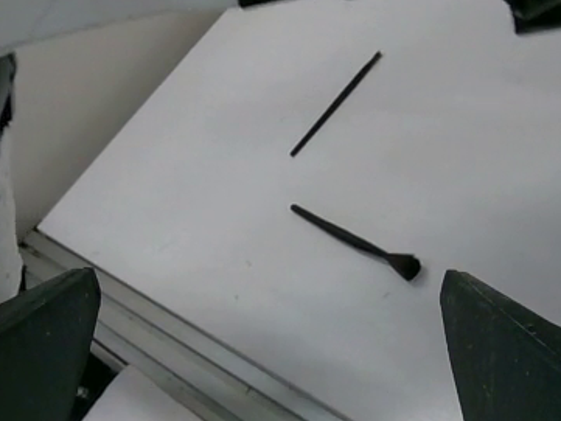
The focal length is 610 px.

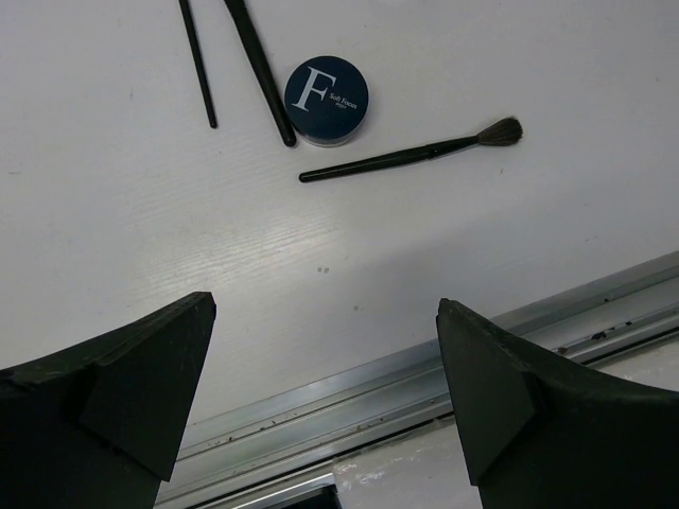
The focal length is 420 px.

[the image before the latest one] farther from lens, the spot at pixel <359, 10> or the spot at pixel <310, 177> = the spot at pixel <359, 10>
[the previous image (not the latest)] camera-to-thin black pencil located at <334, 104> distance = 0.73 meters
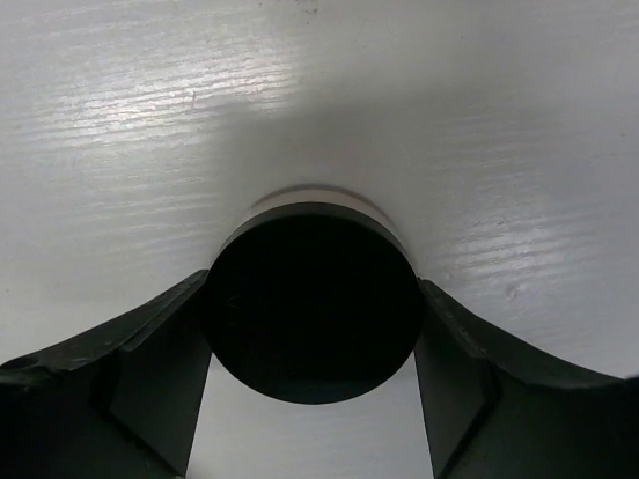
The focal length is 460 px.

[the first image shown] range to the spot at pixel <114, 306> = 0.70 meters
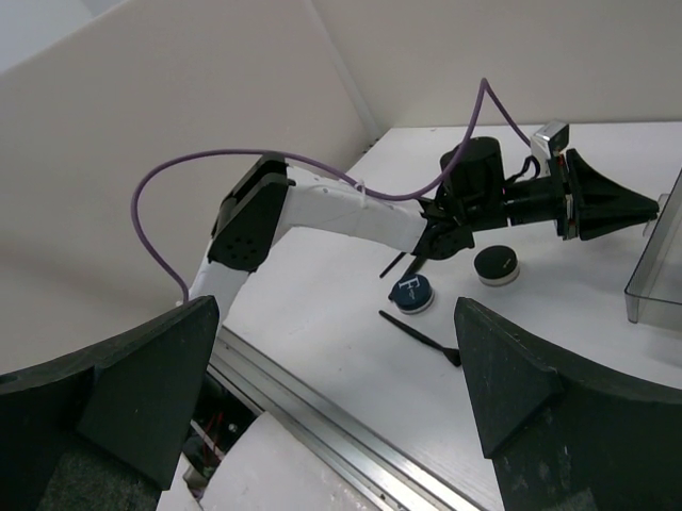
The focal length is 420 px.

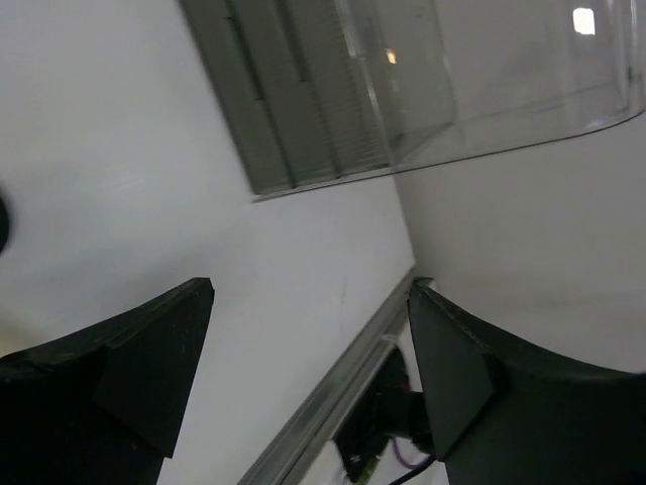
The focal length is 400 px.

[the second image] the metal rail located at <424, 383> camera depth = 0.34 meters
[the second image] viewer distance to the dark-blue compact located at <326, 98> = 0.31 meters
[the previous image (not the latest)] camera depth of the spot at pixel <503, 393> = 0.10 meters
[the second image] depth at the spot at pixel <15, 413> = 0.06 meters
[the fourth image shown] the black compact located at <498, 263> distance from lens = 0.61 meters
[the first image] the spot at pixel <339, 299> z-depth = 0.56 meters
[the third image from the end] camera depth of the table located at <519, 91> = 0.13 meters
